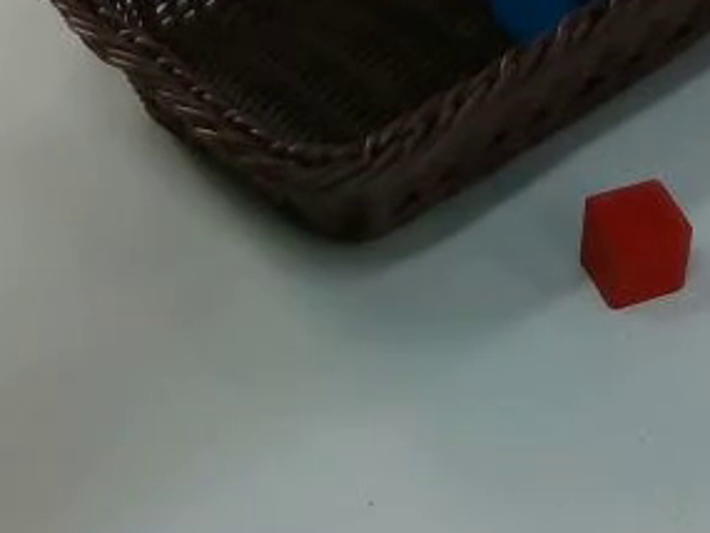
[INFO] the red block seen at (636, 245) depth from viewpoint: 53 cm
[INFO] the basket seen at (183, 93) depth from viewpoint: 54 cm
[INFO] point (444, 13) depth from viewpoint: 66 cm
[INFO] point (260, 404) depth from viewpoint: 52 cm
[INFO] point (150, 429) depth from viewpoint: 51 cm
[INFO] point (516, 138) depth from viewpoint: 58 cm
